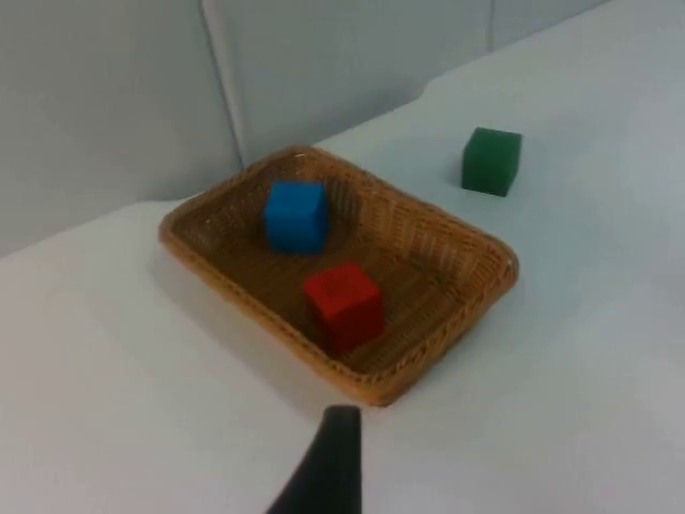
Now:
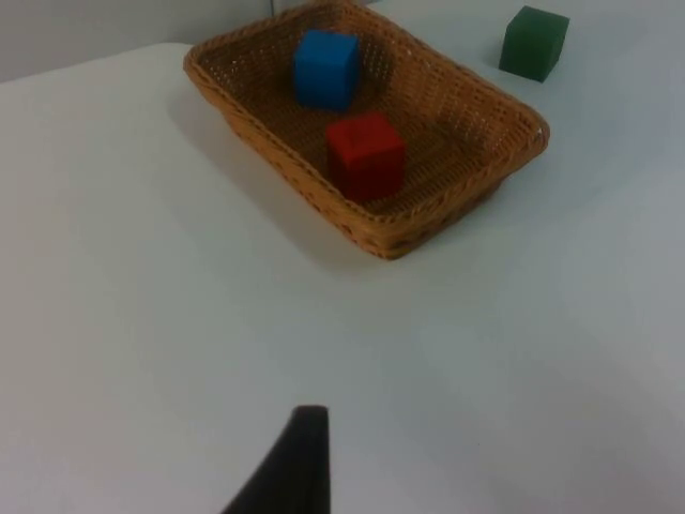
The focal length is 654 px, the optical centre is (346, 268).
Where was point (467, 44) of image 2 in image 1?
[428, 166]
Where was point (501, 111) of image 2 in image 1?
[469, 244]
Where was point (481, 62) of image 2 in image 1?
[443, 183]
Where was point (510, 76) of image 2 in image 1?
[473, 194]
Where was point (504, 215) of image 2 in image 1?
[489, 343]
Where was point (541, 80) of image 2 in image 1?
[503, 195]
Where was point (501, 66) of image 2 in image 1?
[463, 186]
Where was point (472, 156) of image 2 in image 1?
[448, 286]
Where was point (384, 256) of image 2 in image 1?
[375, 404]
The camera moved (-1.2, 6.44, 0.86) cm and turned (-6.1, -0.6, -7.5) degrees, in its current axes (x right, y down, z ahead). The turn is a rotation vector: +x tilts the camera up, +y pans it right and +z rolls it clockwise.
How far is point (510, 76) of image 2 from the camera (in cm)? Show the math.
In image 1: (473, 194)
Lens distortion: small
With the camera's turn undone = (473, 194) rotated by (6.1, 0.6, 7.5) degrees = (496, 140)
Parallax in y = 140 − 76 = 64 px
Pixels from centre = 140 − 268 = -128 px
Depth = (focal length × move down − pixels from centre × move ahead) ÷ parallax = (654 × 6.44 − (-128) × 0.86) ÷ 64 = (4211.76 − (-110.08)) ÷ 64 = 4321.84 ÷ 64 = 67.5 cm
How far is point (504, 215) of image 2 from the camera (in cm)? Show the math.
In image 1: (489, 343)
Lens distortion: small
With the camera's turn undone = (489, 343) rotated by (6.1, 0.6, 7.5) degrees = (489, 292)
Parallax in y = 292 − 215 = 77 px
Pixels from centre = 292 − 268 = 24 px
Depth = (focal length × move down − pixels from centre × move ahead) ÷ parallax = (654 × 6.44 − 24 × 0.86) ÷ 77 = (4211.76 − 20.64) ÷ 77 = 4191.12 ÷ 77 = 54.4 cm
